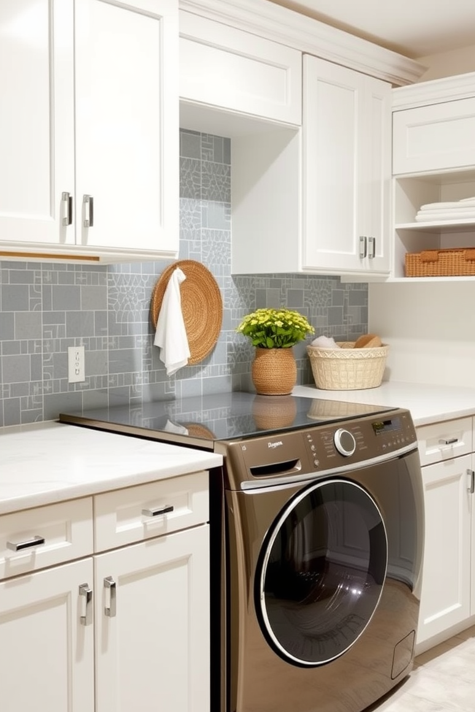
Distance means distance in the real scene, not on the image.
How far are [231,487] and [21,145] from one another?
102 centimetres

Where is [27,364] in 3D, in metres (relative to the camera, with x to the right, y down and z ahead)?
(-0.65, 0.03, 2.60)

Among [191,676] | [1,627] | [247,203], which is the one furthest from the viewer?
[247,203]

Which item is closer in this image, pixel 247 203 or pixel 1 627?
pixel 1 627

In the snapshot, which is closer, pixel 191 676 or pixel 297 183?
pixel 191 676

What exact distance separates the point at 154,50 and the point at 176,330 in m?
0.92

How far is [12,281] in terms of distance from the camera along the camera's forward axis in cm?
255

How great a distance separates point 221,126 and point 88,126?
867 mm

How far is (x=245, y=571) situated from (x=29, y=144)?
4.04 ft

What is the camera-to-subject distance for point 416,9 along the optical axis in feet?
10.2

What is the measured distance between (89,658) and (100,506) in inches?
14.0

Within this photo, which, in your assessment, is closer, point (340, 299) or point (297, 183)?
point (297, 183)

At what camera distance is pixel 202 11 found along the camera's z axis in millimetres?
2683

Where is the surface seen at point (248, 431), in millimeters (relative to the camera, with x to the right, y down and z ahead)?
(30, 209, 2298)

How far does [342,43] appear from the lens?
316cm

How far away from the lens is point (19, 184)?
2.13 metres

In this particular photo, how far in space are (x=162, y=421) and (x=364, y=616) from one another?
2.81ft

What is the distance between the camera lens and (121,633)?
6.54 feet

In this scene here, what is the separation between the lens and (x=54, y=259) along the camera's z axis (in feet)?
8.03

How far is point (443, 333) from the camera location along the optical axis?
370 cm

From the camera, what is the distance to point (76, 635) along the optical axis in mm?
1898

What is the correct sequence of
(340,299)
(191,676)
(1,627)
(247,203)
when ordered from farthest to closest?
1. (340,299)
2. (247,203)
3. (191,676)
4. (1,627)

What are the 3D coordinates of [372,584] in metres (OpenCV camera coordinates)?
(0.42, 0.70, 2.54)
